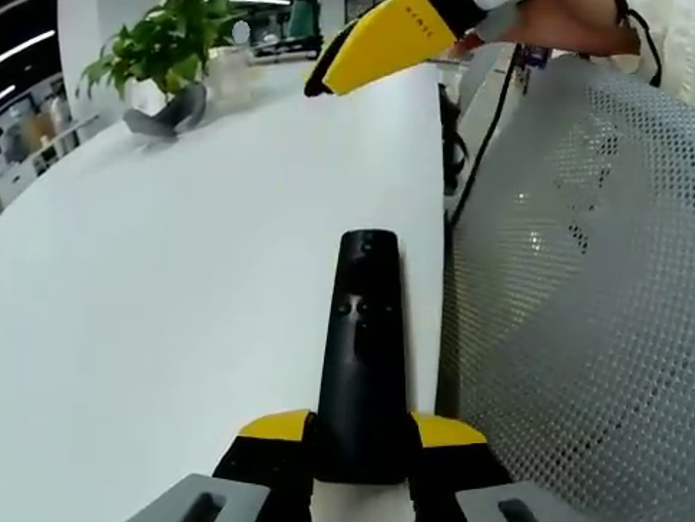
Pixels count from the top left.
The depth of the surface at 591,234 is 107 mm.
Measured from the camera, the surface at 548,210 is 138 mm away.
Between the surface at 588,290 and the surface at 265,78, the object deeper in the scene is the surface at 265,78.
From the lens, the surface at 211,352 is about 156 mm away.
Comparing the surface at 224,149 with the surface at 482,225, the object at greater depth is the surface at 224,149.
